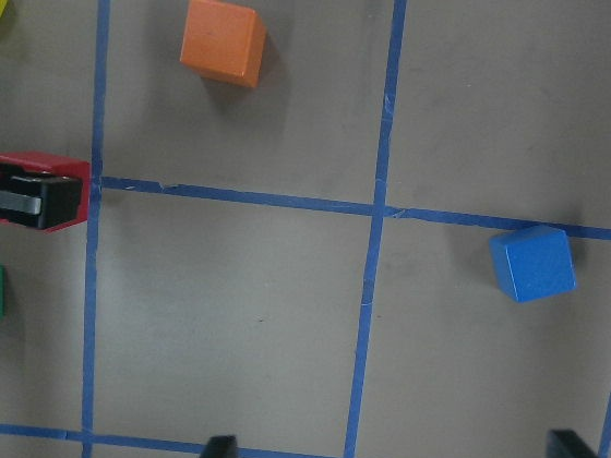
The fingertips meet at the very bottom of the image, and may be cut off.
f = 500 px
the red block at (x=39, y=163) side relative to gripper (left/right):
Left
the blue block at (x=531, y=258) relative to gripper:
12.8 centimeters to the right, 3.9 centimeters up, 23.7 centimeters forward
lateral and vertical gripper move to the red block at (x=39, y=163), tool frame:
23.9 centimeters to the left, 11.1 centimeters up
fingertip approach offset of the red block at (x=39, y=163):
21.6 centimeters
